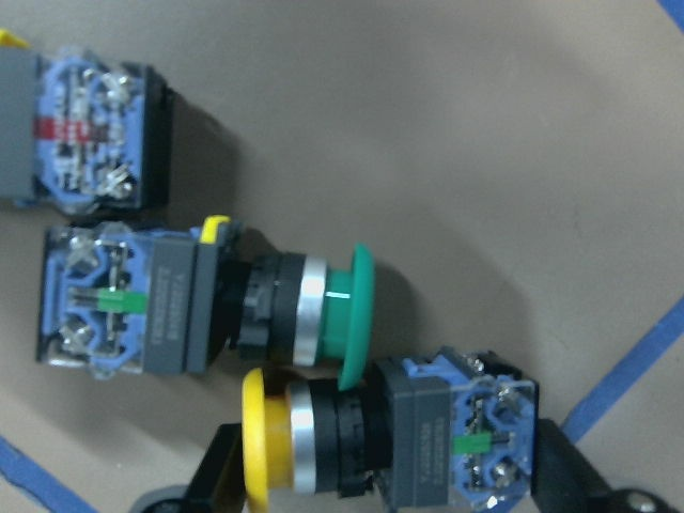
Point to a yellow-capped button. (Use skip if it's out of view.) (x=395, y=438)
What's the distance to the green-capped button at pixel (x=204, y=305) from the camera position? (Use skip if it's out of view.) 4.6 inches.
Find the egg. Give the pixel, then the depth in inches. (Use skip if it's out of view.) skip
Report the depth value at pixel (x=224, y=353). 5.9 inches.
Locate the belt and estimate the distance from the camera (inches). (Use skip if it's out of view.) skip
